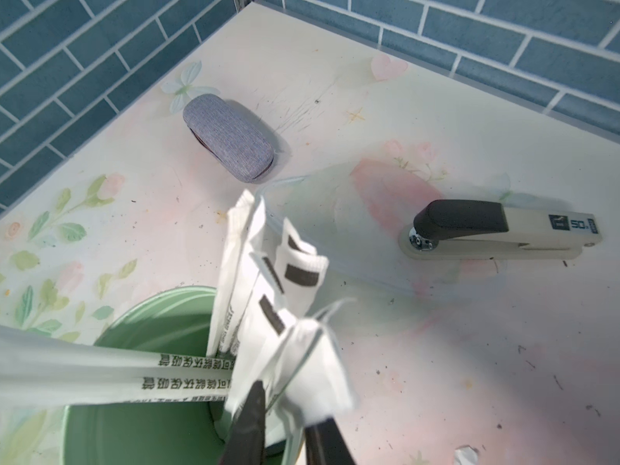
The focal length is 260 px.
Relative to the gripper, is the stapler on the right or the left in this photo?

right

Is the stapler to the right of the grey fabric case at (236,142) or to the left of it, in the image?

right

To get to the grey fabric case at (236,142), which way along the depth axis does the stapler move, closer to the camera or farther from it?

farther

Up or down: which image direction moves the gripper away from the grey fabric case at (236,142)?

down

